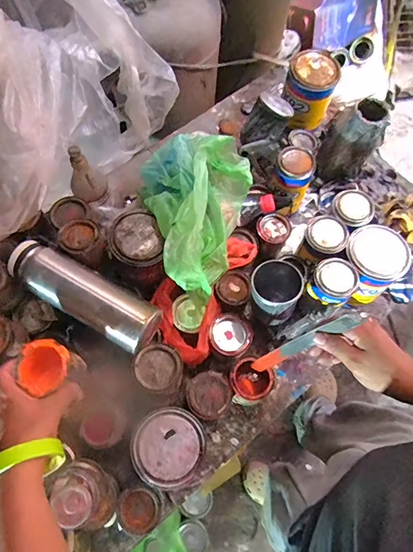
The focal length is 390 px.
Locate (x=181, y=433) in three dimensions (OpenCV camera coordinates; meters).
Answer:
(-0.035, 0.223, 0.543)

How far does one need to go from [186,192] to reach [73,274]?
0.224m

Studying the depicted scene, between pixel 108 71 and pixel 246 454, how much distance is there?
1.189m

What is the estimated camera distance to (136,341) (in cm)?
56.5

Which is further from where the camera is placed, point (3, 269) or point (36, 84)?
point (36, 84)

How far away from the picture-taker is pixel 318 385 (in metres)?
1.318

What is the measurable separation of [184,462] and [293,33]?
1302 mm

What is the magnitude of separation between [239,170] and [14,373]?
0.468 m

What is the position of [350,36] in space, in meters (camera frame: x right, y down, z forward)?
(0.490, -0.816, 1.362)

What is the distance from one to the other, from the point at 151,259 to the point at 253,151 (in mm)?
326

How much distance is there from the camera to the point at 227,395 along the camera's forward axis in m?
0.632

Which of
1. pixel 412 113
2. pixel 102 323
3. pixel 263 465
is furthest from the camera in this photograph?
pixel 412 113

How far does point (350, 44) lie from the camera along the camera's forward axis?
4.456 feet

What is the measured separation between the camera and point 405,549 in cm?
29.4

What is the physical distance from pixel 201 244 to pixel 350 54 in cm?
112.7

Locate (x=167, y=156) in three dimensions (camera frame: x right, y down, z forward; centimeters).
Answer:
(-6.7, -20.4, 67.3)

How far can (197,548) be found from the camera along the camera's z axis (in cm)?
110.4

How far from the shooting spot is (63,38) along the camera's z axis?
0.769 metres

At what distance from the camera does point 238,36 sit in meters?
0.997

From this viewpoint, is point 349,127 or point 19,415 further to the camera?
point 349,127

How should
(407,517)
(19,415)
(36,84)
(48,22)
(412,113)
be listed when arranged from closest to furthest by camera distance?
1. (407,517)
2. (19,415)
3. (36,84)
4. (48,22)
5. (412,113)

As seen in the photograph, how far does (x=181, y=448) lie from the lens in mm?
537

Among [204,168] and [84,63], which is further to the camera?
[84,63]
